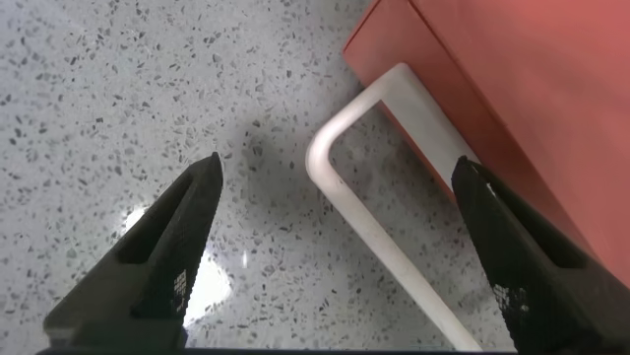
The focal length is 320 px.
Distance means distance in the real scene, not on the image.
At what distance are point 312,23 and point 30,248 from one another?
7.13 inches

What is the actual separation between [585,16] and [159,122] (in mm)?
179

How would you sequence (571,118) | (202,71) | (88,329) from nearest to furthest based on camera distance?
(88,329) → (571,118) → (202,71)

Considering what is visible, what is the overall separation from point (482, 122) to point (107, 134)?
0.167 meters

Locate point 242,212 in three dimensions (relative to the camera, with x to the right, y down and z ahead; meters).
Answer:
(-0.037, 0.017, 0.169)

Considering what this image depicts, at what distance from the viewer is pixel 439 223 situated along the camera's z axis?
0.187 meters

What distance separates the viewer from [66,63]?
0.500 feet

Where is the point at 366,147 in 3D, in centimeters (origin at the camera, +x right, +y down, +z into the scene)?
(3.0, -1.9, 17.8)

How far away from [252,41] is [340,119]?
72 millimetres

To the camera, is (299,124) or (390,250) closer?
(390,250)

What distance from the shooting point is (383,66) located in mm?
135

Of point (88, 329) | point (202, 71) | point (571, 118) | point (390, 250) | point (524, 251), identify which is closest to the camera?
point (88, 329)

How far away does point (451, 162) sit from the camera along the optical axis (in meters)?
0.135

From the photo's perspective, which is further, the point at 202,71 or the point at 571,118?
the point at 202,71

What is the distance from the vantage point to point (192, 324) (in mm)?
169

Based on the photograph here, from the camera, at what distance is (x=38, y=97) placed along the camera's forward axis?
0.496 ft

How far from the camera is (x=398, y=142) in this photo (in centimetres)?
18.0

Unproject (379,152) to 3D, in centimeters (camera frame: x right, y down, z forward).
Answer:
(3.7, -1.6, 17.9)

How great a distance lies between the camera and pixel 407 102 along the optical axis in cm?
12.7

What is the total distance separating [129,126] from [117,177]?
0.026m

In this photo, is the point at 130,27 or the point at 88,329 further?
the point at 130,27

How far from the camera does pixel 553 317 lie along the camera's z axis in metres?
0.072

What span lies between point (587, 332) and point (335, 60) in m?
0.151
